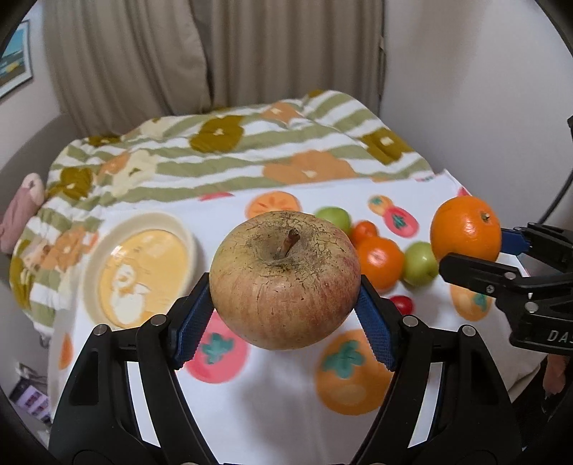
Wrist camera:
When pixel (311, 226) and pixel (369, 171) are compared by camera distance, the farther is pixel (369, 171).
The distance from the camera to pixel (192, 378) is 0.172m.
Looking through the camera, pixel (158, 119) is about 1.028m away.
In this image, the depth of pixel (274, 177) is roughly 0.668m.
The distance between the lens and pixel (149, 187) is 0.693m.
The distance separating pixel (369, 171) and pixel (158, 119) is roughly 1.149m.
